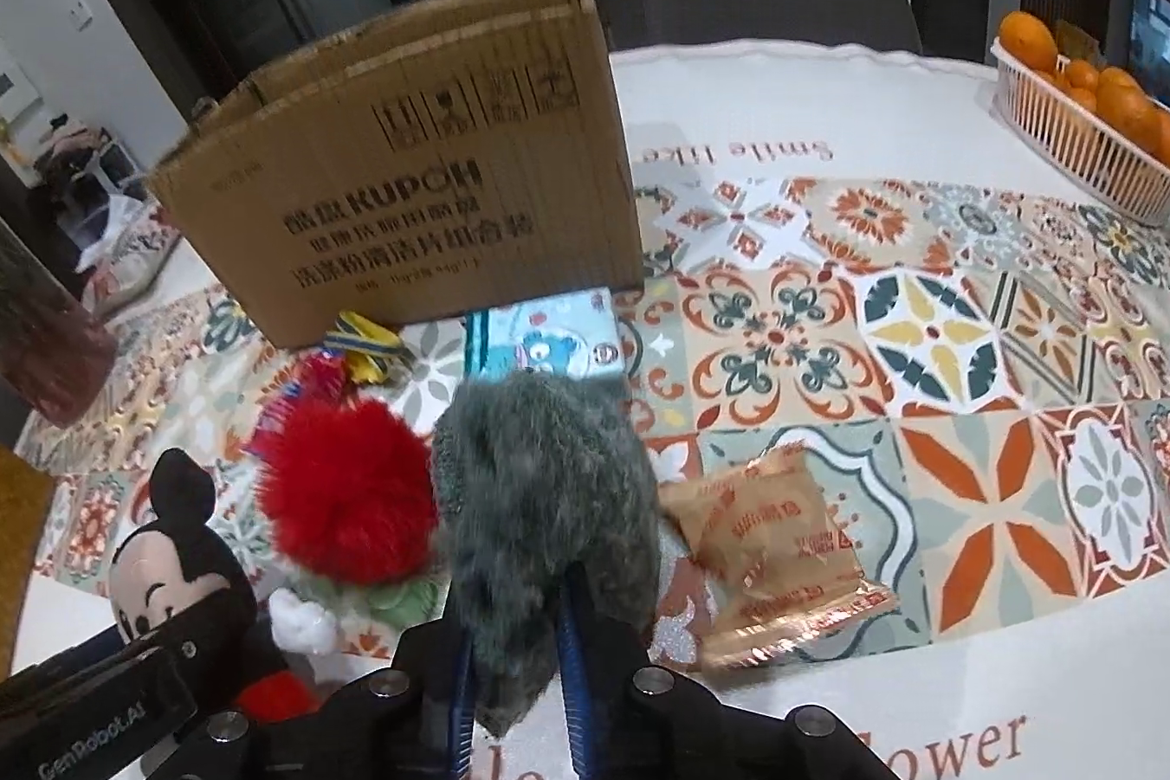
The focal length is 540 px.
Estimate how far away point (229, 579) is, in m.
0.17
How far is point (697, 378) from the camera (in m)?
0.23
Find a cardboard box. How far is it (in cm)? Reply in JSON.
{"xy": [422, 175], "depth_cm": 21.0}
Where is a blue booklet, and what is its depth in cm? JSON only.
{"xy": [560, 339], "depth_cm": 22.8}
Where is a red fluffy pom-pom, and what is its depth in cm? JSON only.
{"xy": [352, 495], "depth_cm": 17.9}
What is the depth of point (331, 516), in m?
0.18
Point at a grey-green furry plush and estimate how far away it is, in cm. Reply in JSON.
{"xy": [552, 521], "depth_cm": 11.2}
